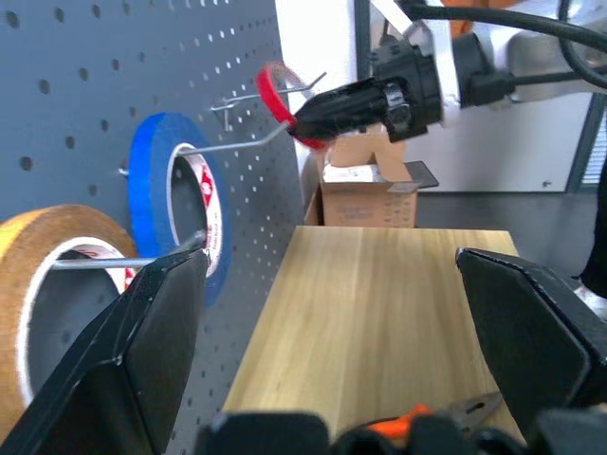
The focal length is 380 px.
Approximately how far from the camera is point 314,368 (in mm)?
337

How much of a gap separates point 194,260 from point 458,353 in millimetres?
312

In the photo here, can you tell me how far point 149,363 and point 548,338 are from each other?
0.074 m

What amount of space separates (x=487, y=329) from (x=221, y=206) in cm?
20.1

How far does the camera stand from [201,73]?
270 mm

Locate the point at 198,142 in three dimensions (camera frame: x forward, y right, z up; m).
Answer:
(0.237, -0.067, 0.055)

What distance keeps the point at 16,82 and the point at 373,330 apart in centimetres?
33.0

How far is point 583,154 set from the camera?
56.93 inches

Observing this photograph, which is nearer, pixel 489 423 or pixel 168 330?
pixel 168 330

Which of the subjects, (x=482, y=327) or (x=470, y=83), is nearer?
(x=482, y=327)

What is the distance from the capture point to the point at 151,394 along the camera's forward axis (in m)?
0.068

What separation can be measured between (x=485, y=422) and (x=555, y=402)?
25.5cm

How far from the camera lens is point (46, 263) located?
4.69 inches

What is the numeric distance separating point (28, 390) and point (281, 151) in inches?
15.25

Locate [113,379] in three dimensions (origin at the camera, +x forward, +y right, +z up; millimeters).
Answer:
(60, -31, -25)

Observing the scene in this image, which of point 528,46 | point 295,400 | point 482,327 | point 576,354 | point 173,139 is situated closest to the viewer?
point 576,354

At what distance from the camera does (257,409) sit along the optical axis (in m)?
0.307

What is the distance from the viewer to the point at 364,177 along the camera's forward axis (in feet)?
3.555

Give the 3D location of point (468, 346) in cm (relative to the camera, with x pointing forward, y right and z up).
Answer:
(34.1, 15.2, -10.8)

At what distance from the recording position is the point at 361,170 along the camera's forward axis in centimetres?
112.7

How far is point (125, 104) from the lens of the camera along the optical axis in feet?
0.630

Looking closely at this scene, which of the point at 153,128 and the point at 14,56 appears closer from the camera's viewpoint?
the point at 14,56

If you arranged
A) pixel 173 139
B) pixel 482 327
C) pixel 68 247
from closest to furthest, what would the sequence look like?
1. pixel 482 327
2. pixel 68 247
3. pixel 173 139
